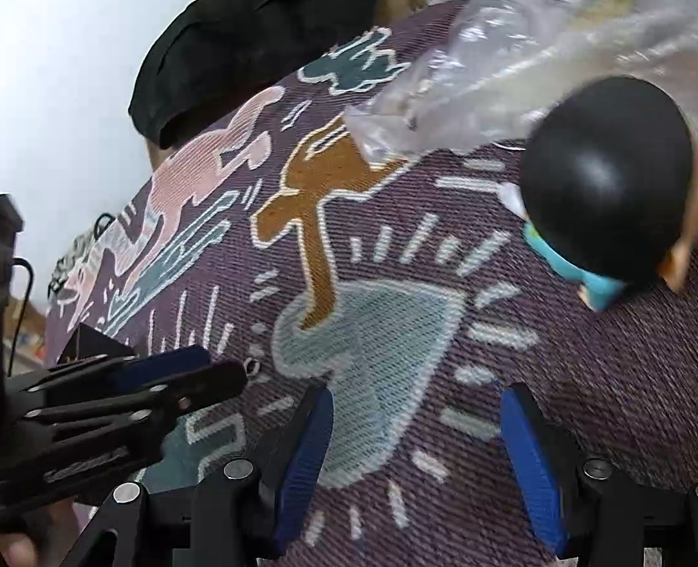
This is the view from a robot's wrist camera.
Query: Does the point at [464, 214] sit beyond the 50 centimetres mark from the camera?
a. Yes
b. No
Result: b
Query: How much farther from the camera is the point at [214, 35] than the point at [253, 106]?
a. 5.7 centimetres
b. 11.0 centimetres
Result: b
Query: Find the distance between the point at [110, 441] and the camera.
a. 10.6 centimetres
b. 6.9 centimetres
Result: a
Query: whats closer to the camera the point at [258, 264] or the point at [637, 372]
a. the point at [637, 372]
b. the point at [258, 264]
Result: a
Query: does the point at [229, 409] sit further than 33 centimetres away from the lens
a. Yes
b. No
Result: b
